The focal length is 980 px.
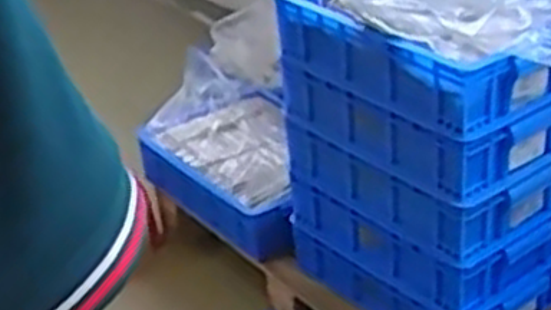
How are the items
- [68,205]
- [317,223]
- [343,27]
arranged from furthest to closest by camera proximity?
[317,223] → [343,27] → [68,205]

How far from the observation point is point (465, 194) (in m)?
1.331

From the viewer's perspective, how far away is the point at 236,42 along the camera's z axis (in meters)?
2.392

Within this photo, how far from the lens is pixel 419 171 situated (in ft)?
4.565

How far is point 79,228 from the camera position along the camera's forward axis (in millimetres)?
261

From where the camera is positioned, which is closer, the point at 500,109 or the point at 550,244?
the point at 500,109

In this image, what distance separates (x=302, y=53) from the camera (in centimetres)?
152.0

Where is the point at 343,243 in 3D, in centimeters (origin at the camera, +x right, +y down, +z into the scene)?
(11.4, 14.7, 162.8)

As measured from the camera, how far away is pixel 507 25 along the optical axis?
4.315ft

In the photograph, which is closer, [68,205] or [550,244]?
[68,205]

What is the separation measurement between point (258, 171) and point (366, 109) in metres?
0.508

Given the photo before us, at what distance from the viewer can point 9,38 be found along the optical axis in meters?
0.239

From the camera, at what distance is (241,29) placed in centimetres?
239.1

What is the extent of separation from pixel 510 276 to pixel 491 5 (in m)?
0.427

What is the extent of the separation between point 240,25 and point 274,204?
0.756m

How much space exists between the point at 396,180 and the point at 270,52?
912 millimetres

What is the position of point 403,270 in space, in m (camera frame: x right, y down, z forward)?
(0.199, 0.180, 1.512)

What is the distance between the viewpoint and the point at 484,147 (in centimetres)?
131.0

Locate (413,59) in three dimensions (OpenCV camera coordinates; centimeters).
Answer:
(18.7, -13.0, 131.4)

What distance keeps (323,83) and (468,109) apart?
288mm

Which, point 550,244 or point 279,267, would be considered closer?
point 550,244

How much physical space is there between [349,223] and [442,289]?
215 mm

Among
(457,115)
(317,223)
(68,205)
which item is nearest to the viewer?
(68,205)
